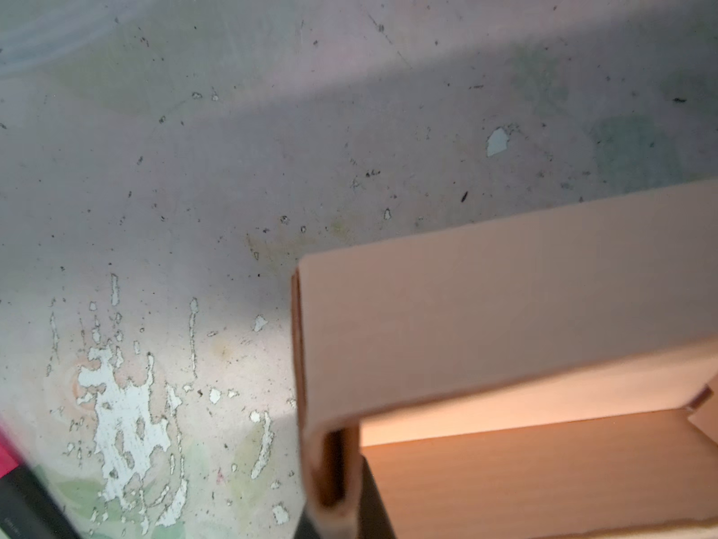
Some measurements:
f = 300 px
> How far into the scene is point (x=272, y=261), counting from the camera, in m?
0.156
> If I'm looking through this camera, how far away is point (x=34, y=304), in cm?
15.6
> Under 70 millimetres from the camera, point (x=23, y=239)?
No.
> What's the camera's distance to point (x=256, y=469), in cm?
16.6
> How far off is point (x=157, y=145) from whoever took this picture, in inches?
5.9
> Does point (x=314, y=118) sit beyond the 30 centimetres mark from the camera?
No.
